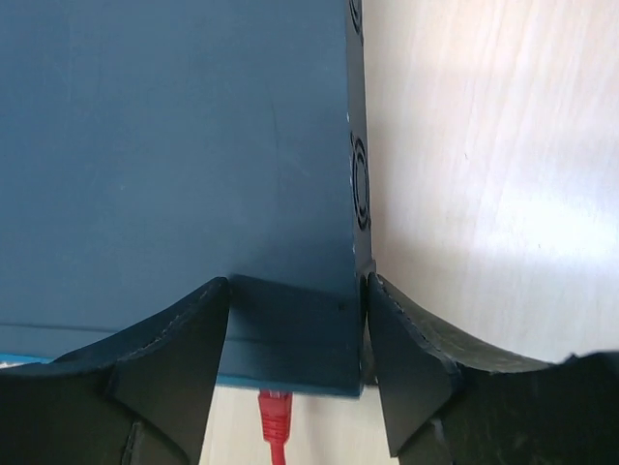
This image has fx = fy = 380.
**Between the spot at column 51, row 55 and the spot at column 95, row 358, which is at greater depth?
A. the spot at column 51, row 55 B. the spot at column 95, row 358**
A

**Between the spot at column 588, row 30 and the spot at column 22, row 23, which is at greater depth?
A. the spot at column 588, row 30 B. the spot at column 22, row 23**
B

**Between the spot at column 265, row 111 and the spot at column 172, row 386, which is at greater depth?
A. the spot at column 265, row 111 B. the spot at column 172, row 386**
A

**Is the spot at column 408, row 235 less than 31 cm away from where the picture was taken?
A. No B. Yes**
B

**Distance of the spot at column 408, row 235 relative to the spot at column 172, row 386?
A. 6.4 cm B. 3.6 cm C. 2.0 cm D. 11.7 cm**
D

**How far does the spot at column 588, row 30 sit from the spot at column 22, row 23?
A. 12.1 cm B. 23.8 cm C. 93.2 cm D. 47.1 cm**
B

